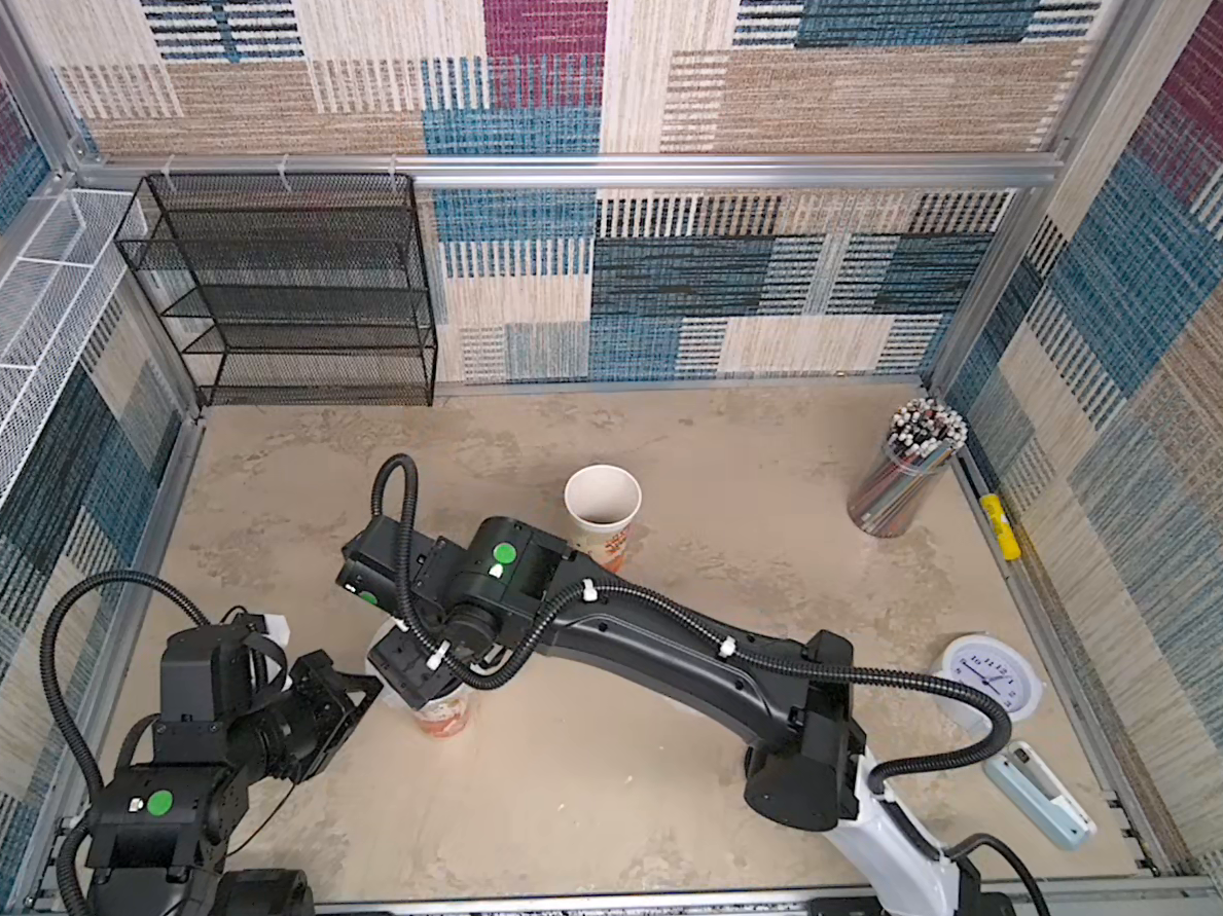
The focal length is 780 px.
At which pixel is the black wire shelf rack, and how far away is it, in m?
(274, 288), 1.125 m
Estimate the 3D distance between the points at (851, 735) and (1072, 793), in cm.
44.8
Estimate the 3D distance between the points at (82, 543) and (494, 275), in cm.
64.4
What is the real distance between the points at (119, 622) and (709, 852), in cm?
79.3
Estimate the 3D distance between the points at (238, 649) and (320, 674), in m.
0.094
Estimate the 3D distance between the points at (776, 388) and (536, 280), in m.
0.421
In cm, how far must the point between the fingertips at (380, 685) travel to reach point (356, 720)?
8.0
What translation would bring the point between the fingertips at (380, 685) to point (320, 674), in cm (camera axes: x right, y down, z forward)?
-3.1, -3.5, -9.5
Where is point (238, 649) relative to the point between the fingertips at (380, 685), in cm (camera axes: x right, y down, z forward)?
-7.0, -7.5, -17.0
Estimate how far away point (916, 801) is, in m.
0.846
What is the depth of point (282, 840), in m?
0.822
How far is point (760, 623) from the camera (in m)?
0.981
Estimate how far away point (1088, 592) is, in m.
0.951
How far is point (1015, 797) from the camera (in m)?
0.827
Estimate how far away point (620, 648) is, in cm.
50.1
